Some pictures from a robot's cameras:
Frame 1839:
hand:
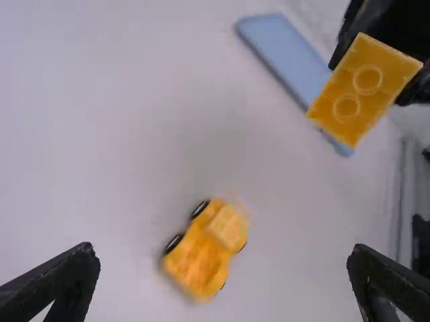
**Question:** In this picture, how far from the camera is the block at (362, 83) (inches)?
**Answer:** 4.8 inches from the camera.

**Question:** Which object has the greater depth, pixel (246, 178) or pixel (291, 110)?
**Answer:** Pixel (291, 110), it's more distant.

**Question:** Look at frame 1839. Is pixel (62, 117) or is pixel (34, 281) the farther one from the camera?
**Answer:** Pixel (62, 117), by depth.

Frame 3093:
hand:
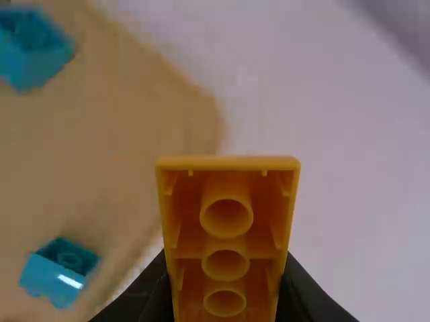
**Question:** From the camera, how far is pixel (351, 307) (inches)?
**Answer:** Around 7.5 inches.

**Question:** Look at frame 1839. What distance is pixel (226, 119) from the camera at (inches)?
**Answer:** It's roughly 15.4 inches from the lens.

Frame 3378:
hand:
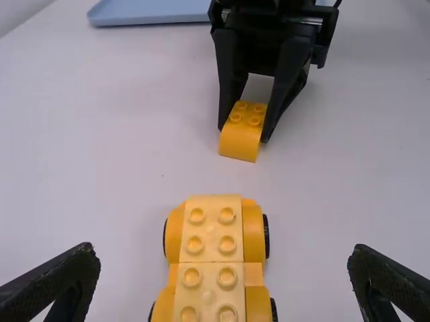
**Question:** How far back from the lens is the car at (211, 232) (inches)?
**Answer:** I'd say 5.4 inches.

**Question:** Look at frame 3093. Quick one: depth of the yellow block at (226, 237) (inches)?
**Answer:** Roughly 2.5 inches from the viewpoint.

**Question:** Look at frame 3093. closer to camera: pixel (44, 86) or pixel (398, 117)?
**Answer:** It looks like pixel (44, 86) is nearer.

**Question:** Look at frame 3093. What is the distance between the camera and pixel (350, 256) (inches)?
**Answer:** The camera is 7.4 inches from pixel (350, 256).

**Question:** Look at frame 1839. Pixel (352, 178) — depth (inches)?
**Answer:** Estimated at 20.8 inches.

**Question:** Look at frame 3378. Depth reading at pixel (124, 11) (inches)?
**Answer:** 17.9 inches, roughly.

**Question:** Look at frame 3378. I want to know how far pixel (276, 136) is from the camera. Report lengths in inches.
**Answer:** That's 9.2 inches.

